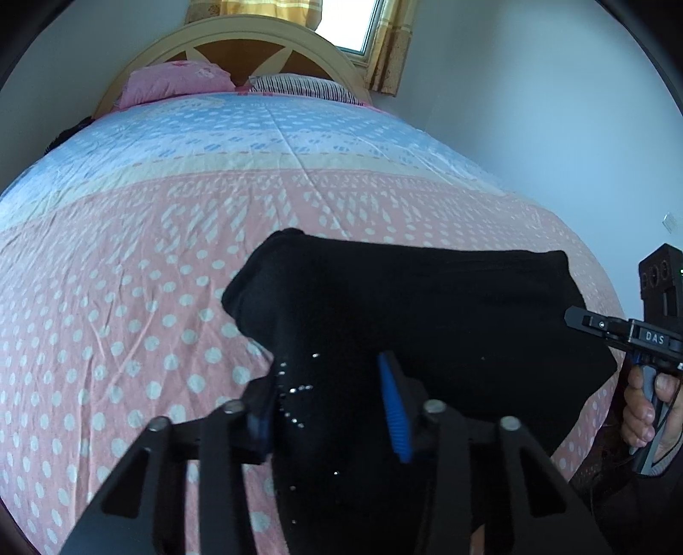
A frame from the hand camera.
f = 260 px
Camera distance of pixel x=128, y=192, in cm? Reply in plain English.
21.8 centimeters from the camera.
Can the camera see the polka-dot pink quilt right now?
yes
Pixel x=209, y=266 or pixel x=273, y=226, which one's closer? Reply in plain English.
The nearer one is pixel x=209, y=266.
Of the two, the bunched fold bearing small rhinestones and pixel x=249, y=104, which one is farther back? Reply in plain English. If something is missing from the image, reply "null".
It's pixel x=249, y=104.
